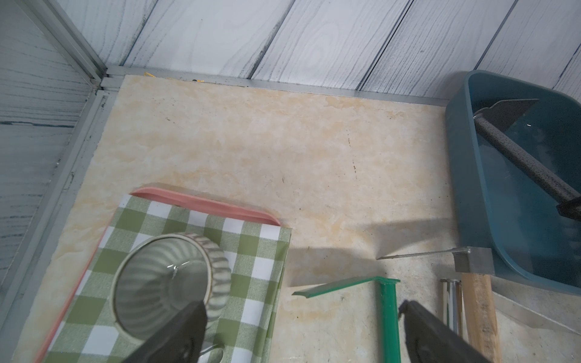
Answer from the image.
left or right of the gripper, the ribbed bowl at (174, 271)?
(a) right
(b) left
=> b
What is the depth gap between the gripper fingertips and the ribbed bowl, along the approach direction only?
(a) 8 cm
(b) 12 cm
=> b
